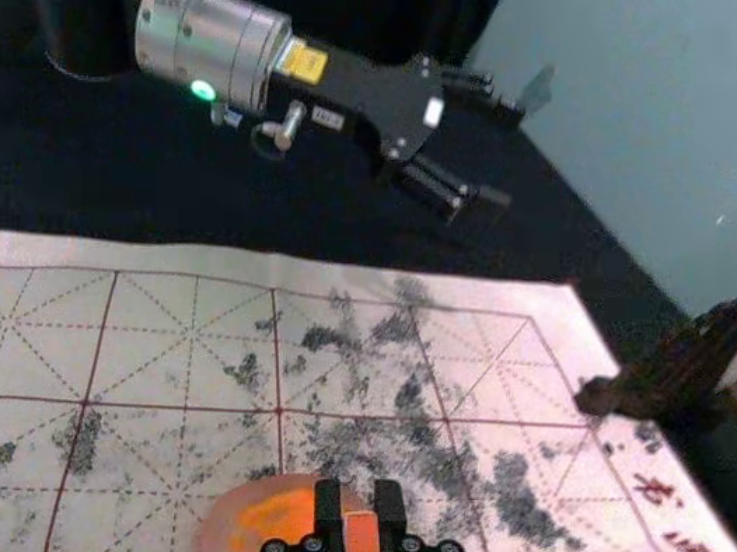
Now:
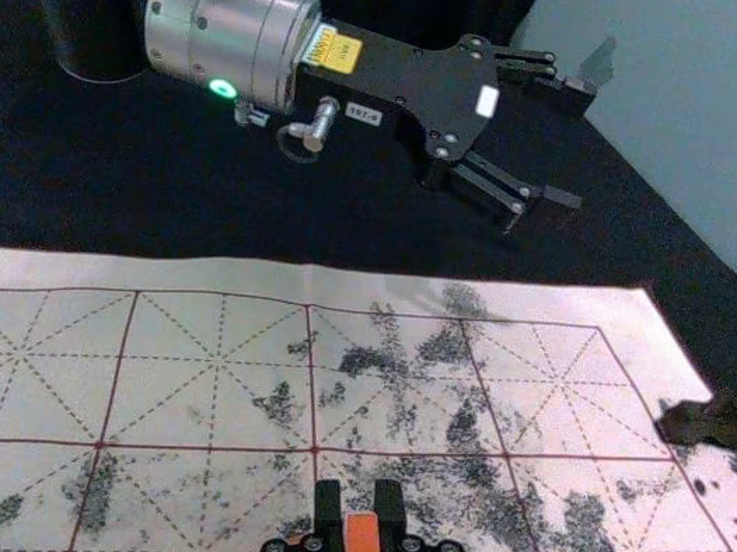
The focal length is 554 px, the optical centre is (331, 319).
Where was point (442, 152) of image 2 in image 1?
[393, 153]
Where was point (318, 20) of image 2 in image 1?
[290, 34]
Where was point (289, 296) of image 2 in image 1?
[257, 280]
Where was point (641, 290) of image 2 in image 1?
[567, 286]
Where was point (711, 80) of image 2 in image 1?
[632, 106]
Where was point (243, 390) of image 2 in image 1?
[215, 359]
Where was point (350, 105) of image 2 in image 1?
[316, 110]
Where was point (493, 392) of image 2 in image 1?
[436, 368]
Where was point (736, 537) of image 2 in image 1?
[635, 487]
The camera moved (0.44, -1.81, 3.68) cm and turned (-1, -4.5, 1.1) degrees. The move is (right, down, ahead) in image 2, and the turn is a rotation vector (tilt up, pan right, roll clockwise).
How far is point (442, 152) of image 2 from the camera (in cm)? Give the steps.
In image 1: (393, 153)
Lens distortion: small
Corrected for the turn = (393, 153) rotated by (1, 4.5, -1.1) degrees = (435, 139)
Parallax in y = 139 - 152 = -13 px
Pixels from centre = 139 - 319 = -180 px
Depth = (focal length * move down - pixels from centre * move ahead) / parallax = (554 * (-1.81) - (-180) * 3.68) / (-13) = (-1002.74 - (-662.4)) / (-13) = -340.34 / (-13) = 26.2 cm
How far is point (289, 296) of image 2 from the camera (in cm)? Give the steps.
In image 1: (257, 280)
Lens distortion: small
Corrected for the turn = (257, 280) rotated by (1, 4.5, -1.1) degrees = (300, 272)
Parallax in y = 272 - 296 = -24 px
Pixels from centre = 272 - 319 = -47 px
Depth = (focal length * move down - pixels from centre * move ahead) / parallax = (554 * (-1.81) - (-47) * 3.68) / (-24) = (-1002.74 - (-172.96)) / (-24) = -829.78 / (-24) = 34.6 cm
